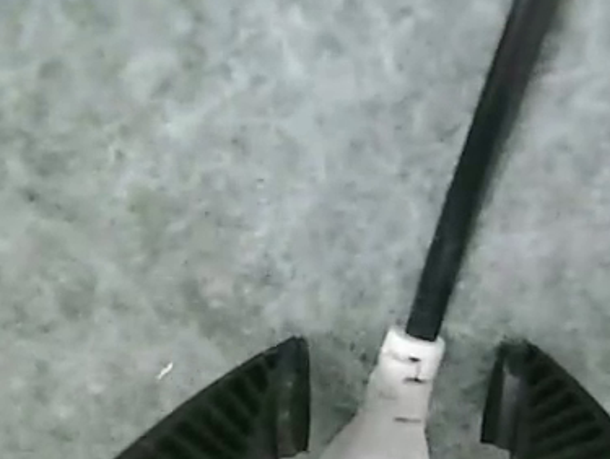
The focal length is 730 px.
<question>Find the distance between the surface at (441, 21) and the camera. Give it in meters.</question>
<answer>0.094</answer>
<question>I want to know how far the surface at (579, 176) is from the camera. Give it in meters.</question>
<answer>0.101</answer>
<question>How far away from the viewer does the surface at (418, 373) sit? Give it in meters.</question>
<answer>0.112</answer>
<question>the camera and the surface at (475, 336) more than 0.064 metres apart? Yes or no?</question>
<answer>yes</answer>
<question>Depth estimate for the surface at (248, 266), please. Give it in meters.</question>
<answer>0.114</answer>
